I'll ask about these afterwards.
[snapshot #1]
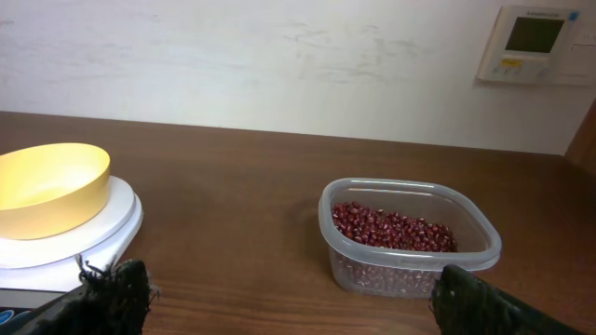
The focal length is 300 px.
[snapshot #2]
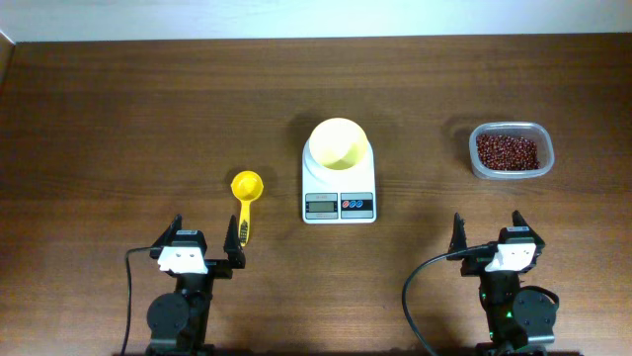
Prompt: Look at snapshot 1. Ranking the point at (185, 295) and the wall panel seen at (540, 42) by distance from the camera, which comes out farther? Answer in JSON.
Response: {"value": "wall panel seen at (540, 42)"}

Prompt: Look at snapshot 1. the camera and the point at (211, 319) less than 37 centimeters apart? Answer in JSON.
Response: {"value": true}

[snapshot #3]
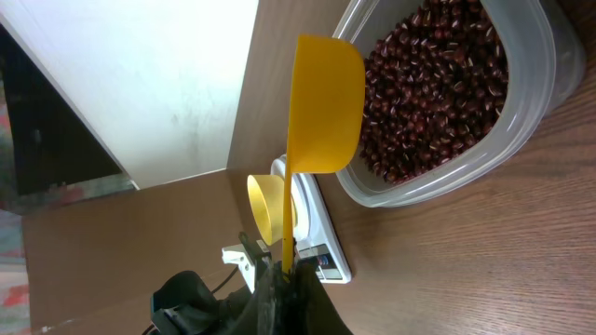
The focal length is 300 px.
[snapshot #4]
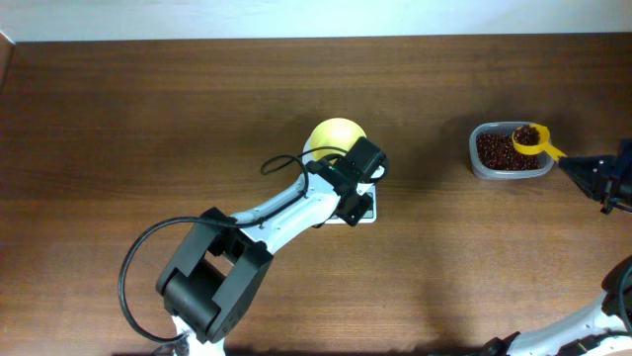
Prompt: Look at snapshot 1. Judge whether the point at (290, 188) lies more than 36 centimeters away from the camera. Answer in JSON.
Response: {"value": true}

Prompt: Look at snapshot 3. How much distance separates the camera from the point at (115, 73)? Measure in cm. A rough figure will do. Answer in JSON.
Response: {"value_cm": 58}

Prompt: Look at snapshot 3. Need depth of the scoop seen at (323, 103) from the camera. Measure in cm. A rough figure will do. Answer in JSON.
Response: {"value_cm": 11}

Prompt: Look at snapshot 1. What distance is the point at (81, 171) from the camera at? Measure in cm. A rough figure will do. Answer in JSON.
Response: {"value_cm": 34}

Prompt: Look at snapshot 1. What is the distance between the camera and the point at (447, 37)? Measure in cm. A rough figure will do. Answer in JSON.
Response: {"value_cm": 54}

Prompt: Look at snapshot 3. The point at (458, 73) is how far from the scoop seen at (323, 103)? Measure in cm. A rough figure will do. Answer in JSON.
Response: {"value_cm": 10}

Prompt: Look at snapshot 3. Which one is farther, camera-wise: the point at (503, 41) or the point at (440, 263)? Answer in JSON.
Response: {"value": "point at (440, 263)"}

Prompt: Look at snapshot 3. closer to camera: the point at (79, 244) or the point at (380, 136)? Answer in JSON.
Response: {"value": "point at (380, 136)"}

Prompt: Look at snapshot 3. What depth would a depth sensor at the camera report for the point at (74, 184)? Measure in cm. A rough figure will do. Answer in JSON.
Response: {"value_cm": 115}

